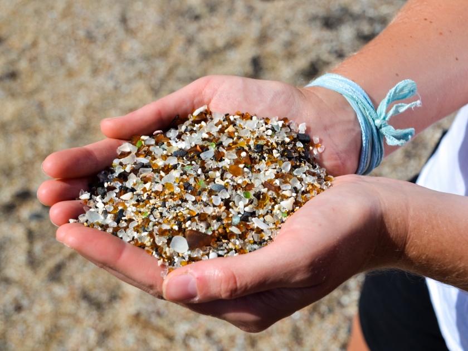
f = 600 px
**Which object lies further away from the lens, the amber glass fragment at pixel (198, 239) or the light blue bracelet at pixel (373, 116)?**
light blue bracelet

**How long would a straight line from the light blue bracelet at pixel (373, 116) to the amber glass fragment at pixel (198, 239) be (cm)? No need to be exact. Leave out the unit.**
14

